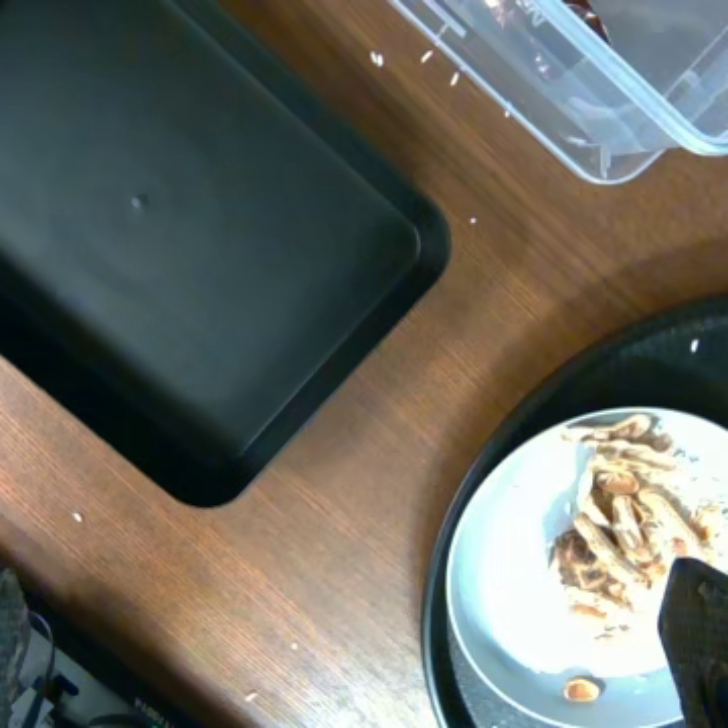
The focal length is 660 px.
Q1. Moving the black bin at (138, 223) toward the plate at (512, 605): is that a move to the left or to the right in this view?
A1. right

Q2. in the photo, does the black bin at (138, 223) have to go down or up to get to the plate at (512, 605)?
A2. down

